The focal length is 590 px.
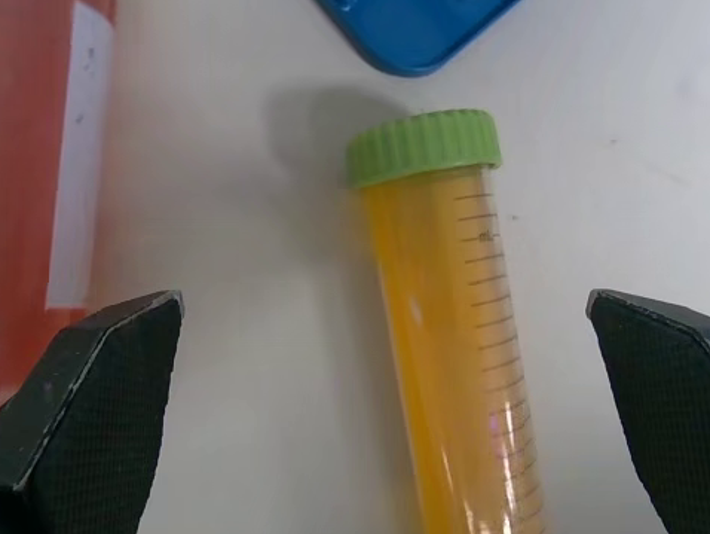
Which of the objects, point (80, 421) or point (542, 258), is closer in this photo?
point (80, 421)

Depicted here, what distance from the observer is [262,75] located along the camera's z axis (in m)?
0.142

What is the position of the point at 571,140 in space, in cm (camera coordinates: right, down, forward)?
(6.2, -3.6, 16.8)

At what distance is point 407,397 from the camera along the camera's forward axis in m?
0.134

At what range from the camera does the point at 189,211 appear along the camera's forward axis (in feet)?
0.439

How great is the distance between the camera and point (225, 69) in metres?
0.139

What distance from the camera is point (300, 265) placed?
0.141 m

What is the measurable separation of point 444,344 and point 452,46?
7.8 centimetres

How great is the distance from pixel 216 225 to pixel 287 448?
55 mm

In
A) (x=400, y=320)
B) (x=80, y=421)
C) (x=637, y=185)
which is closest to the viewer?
(x=80, y=421)

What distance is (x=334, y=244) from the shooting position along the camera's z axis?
0.473ft

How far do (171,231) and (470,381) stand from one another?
75 millimetres

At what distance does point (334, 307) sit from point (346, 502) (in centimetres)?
4.7

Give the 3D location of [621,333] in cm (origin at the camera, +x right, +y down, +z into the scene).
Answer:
(4.1, 1.0, 9.1)

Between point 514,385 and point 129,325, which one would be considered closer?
point 129,325

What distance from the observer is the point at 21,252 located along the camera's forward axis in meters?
0.101

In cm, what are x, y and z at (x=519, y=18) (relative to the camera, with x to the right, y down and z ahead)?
(4.6, -7.0, 16.6)

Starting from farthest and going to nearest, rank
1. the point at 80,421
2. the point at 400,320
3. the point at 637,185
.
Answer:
the point at 637,185 → the point at 400,320 → the point at 80,421

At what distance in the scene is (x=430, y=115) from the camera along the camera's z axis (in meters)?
0.128

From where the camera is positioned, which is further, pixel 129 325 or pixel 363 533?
pixel 363 533

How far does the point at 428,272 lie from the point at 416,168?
0.075 ft

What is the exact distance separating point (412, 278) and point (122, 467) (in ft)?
0.246

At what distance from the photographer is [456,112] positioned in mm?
128
